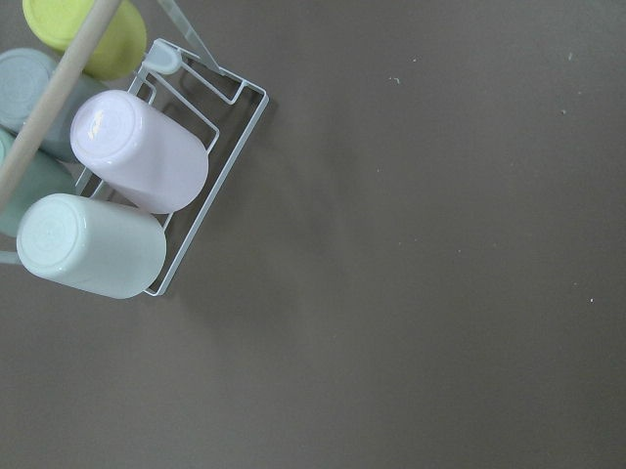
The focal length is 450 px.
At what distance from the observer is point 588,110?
16.73 inches

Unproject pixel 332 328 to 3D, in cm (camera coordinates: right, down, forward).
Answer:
(1.7, 8.6, 42.7)

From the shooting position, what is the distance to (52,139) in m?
0.32

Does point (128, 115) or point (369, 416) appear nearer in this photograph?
point (128, 115)

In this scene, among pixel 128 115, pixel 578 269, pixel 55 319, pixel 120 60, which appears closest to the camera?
pixel 128 115

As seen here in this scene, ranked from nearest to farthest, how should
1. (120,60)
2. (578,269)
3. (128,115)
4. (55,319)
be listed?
(128,115) < (120,60) < (578,269) < (55,319)

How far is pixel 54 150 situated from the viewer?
0.33 metres

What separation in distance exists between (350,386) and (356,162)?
0.21 metres

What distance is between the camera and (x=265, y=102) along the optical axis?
1.494ft

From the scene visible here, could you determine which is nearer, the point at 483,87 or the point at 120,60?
the point at 120,60

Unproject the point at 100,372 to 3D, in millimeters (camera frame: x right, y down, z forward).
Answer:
(-208, 133, 444)

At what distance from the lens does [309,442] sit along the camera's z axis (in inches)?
16.50

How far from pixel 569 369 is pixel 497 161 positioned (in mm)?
199

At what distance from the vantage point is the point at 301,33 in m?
0.46

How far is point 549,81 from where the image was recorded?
0.43m

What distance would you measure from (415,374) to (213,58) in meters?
0.37

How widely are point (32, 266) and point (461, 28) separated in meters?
0.42

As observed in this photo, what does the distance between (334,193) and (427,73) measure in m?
0.15

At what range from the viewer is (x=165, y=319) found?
443 millimetres

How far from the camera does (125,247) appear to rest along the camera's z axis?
323 millimetres

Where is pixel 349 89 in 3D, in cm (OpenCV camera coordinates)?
(3.6, -14.6, 44.9)

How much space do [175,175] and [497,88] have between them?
1.017ft
